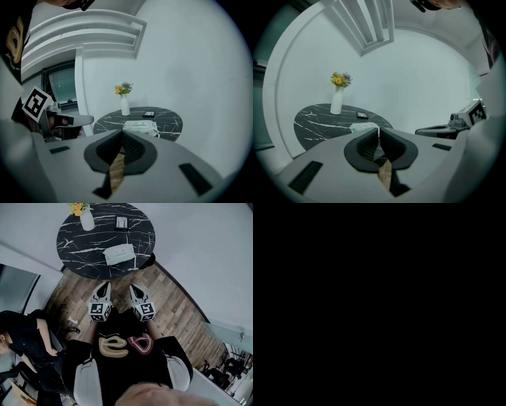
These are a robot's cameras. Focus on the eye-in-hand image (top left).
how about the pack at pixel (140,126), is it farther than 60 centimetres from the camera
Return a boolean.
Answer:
False
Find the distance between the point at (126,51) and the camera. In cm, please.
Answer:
93.8 centimetres.
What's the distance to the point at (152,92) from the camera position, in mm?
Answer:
821 millimetres.
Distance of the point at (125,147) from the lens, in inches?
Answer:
3.7 inches.
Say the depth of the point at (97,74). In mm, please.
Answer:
793 millimetres.
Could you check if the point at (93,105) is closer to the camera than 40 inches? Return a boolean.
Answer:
True
